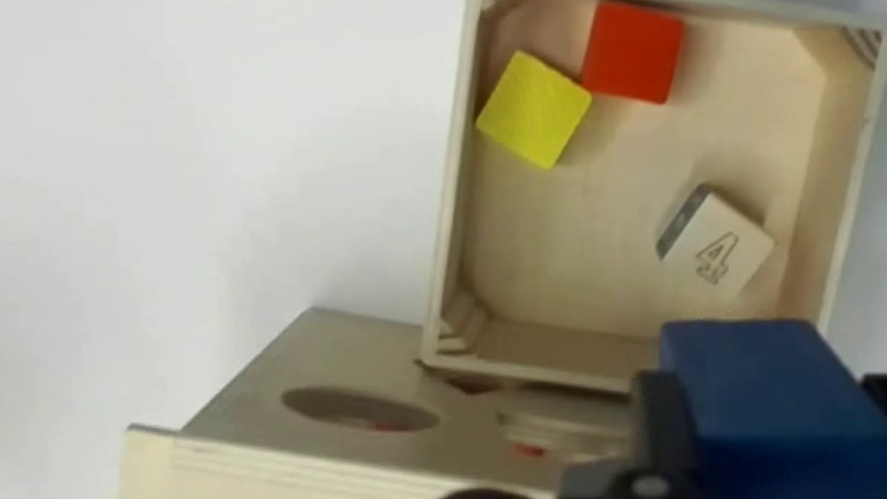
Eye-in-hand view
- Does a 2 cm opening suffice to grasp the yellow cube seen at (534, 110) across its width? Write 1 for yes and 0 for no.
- 0
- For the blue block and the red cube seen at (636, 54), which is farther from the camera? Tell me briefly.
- Looks like the red cube.
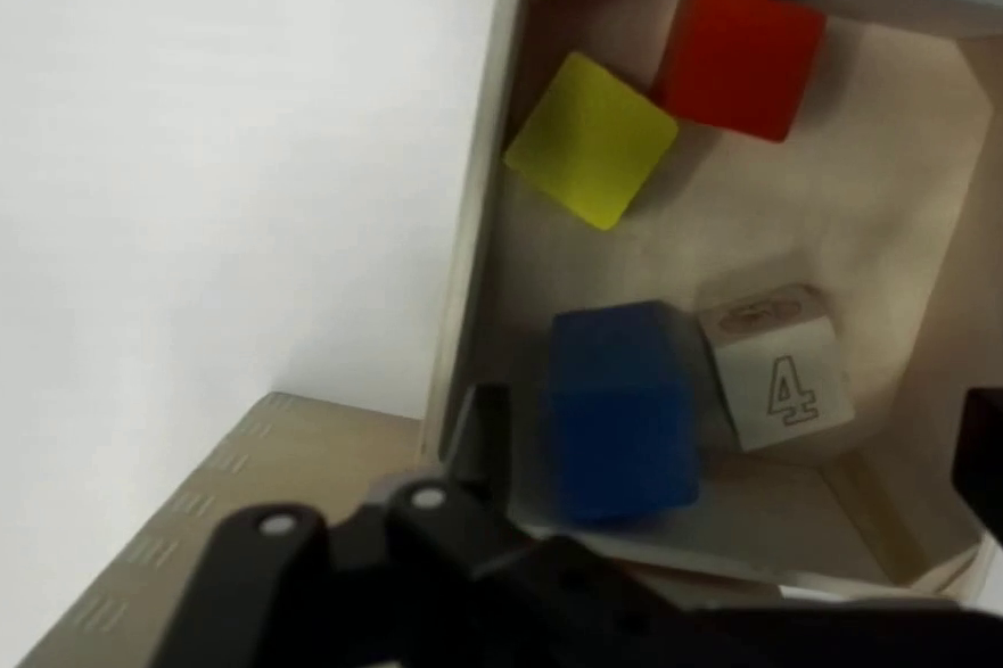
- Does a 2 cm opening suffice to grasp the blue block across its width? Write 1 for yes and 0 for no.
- 0
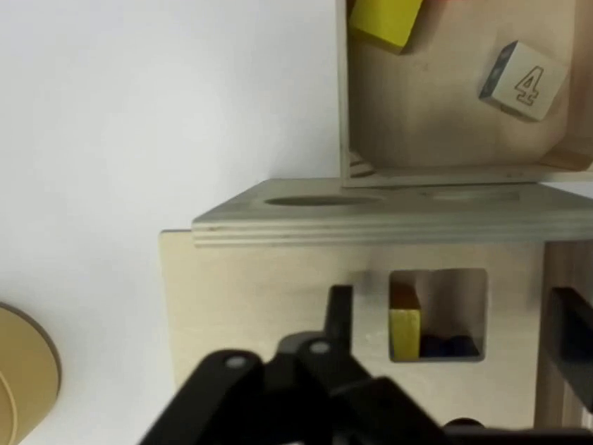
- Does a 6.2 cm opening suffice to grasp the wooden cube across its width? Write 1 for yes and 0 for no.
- 1
